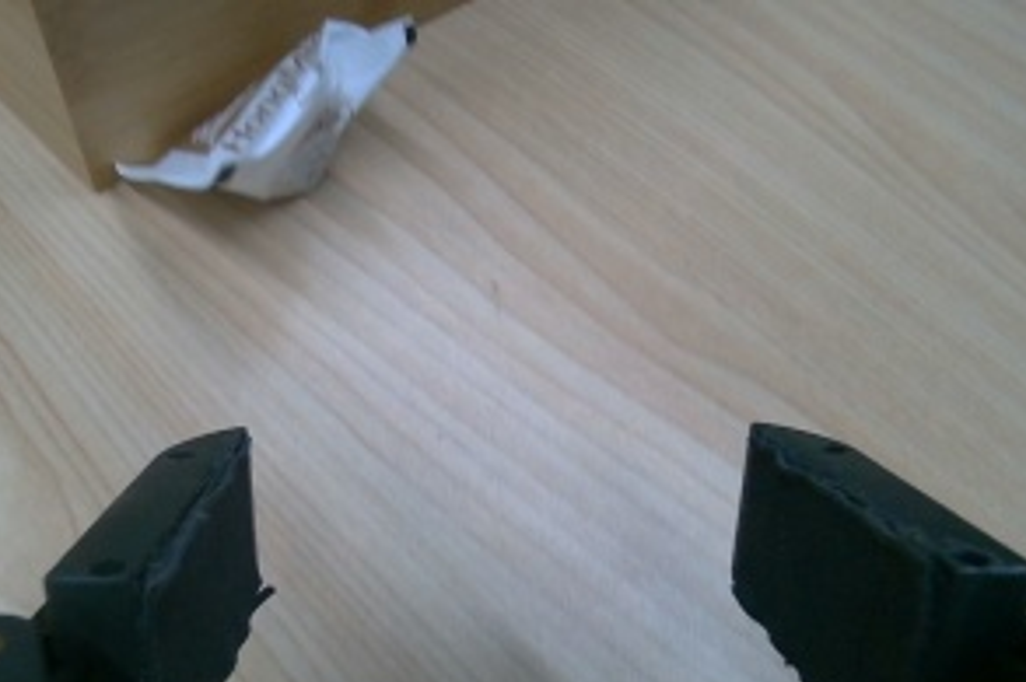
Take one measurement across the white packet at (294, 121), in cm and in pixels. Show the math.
Physical size ~ 5.1 cm
Edge pixels: (198, 188), (411, 42)
Size in pixels = sqrt((411 - 198)**2 + (188 - 42)**2) = 258 px
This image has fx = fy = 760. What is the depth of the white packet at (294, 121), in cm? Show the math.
Distance from the camera = focal length * physical size / size in pixels = 760 * 5.1 / 258 = 15.0 cm
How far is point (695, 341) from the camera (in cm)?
16.9
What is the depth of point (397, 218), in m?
0.17
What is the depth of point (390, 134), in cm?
18.5
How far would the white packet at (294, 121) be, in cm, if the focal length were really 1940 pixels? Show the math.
Distance from the camera = focal length * physical size / size in pixels = 1940 * 5.1 / 258 = 38.3 cm
